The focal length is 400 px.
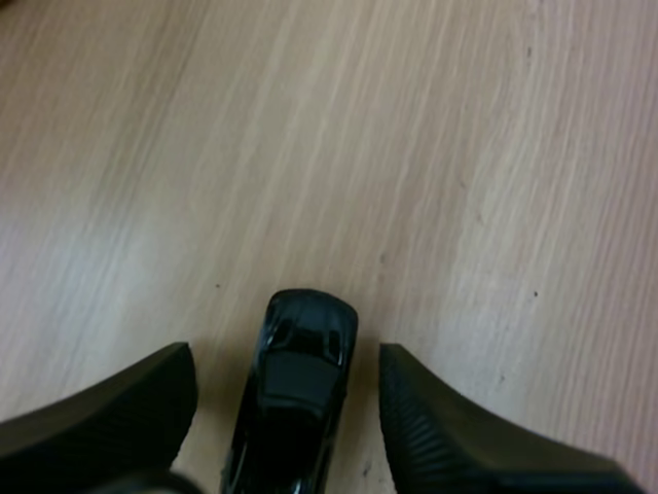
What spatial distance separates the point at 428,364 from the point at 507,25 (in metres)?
0.124

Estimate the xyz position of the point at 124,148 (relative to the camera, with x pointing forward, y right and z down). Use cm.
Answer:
(13.1, -6.8, -3.4)

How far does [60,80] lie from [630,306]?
0.206 metres

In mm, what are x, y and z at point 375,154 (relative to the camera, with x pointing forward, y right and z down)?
(135, 15, -33)

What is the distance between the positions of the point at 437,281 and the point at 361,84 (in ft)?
0.237

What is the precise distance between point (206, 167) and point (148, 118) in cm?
2.6

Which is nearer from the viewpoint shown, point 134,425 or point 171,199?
point 134,425

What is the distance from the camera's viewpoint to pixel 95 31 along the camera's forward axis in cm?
13.5

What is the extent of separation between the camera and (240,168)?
0.132 metres

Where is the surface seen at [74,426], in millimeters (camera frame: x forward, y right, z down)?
(69, -45, 31)

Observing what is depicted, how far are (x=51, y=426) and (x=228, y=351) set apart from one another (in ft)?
0.192

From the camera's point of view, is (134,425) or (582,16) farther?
(582,16)

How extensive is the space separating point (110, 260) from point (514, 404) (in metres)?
0.137

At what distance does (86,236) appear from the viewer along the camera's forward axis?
0.126m

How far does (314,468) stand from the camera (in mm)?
103

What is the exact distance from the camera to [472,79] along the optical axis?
14.0 cm

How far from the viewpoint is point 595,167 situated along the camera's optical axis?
139mm

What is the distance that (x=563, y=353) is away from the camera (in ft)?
0.426

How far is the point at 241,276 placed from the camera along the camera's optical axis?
0.128 metres

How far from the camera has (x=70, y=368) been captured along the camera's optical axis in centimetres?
12.1

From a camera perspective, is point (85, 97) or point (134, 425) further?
point (85, 97)
